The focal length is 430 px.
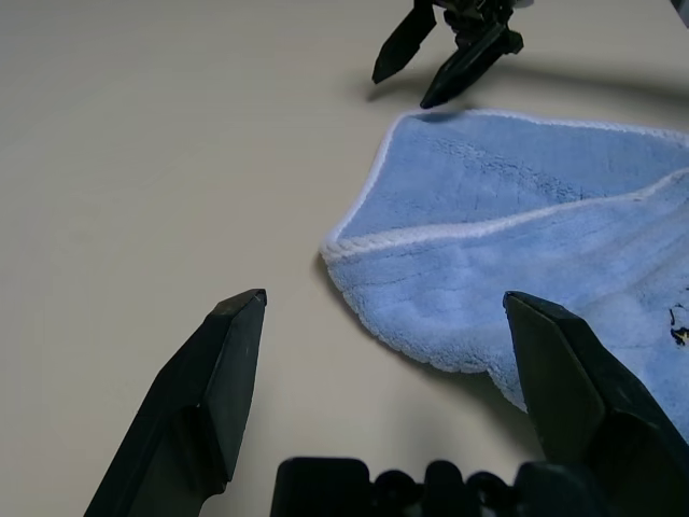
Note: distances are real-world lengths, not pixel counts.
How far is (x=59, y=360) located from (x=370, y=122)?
0.276 meters

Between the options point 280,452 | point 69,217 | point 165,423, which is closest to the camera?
point 165,423

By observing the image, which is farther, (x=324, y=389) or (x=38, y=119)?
(x=38, y=119)

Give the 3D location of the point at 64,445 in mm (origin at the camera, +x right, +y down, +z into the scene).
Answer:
(-120, 79, 181)

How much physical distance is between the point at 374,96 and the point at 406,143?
0.096 metres

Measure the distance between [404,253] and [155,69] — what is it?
36.6 cm

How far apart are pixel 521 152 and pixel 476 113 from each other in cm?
6.5

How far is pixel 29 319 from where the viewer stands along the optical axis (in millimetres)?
226

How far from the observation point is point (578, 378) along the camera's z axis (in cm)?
8.2

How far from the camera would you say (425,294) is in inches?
8.68

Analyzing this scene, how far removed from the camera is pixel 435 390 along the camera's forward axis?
0.197m

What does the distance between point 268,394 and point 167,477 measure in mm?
131

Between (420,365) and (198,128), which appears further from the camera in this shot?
(198,128)

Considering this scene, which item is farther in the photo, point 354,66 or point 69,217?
point 354,66

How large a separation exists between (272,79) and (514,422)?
1.219 ft

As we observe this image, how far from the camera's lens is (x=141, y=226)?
274 mm

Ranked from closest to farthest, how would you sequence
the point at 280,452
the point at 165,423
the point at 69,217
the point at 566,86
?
the point at 165,423, the point at 280,452, the point at 69,217, the point at 566,86

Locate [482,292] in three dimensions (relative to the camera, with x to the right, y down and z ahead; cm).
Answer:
(7.1, 1.6, 22.0)

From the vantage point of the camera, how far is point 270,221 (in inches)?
10.79

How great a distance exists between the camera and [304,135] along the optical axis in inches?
13.56

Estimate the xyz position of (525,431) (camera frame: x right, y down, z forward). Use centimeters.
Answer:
(7.8, 7.4, 18.3)

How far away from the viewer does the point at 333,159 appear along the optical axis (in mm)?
319

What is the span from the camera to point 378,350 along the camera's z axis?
21.0 cm
